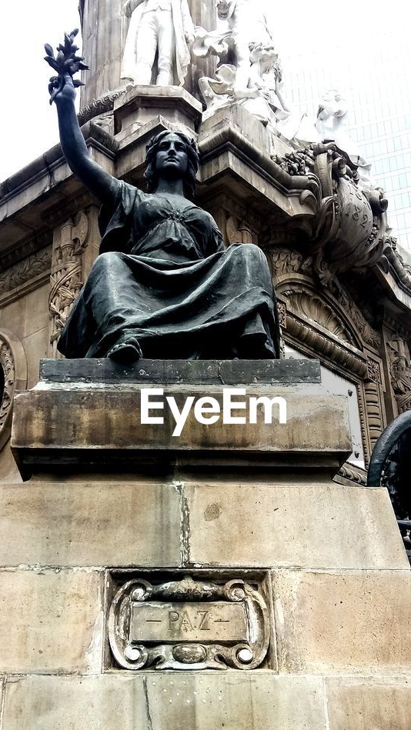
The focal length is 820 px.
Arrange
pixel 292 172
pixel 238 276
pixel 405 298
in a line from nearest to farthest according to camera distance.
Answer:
pixel 238 276 < pixel 292 172 < pixel 405 298

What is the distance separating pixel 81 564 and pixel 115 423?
0.84 m

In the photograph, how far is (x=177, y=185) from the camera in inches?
261

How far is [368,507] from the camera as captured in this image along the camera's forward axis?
435 centimetres

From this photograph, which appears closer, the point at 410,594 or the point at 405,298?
the point at 410,594

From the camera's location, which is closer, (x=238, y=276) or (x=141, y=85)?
(x=238, y=276)

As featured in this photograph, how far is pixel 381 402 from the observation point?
1298cm

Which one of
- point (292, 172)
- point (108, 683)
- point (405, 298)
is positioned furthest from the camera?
point (405, 298)

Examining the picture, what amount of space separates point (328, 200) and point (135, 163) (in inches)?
111

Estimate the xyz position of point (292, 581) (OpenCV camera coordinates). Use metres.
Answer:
(0.43, 1.07, 4.03)

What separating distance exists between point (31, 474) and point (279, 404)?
4.73ft

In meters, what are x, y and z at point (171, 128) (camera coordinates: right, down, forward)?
(-0.45, -3.08, 10.87)

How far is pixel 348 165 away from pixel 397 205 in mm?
51438

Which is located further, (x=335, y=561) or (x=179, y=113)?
(x=179, y=113)

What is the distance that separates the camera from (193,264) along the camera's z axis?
5678 millimetres

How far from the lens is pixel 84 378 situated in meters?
4.84

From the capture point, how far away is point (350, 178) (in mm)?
12534

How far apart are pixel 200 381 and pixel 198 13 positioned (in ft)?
40.6

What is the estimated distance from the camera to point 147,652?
3791 millimetres

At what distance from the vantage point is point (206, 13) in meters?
15.6

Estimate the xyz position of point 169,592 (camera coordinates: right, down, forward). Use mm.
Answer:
(-174, 1109, 3950)

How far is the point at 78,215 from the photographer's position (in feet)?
36.5

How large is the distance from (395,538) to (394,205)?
2373 inches
